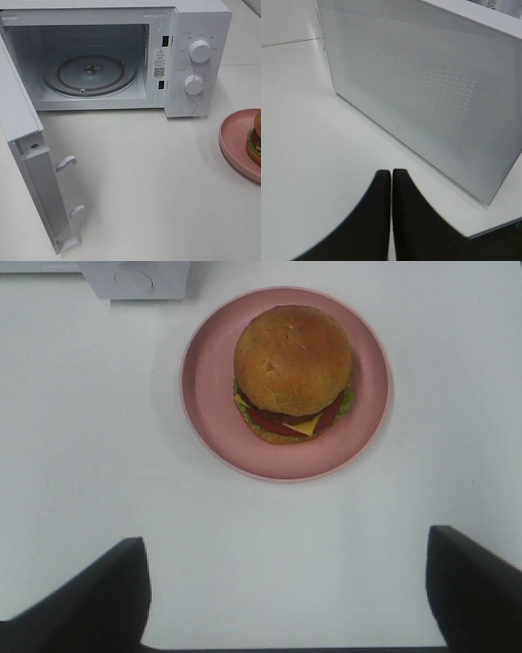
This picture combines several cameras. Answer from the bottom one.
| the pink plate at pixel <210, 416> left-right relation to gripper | left |
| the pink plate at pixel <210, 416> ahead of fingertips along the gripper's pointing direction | 33.1 cm |
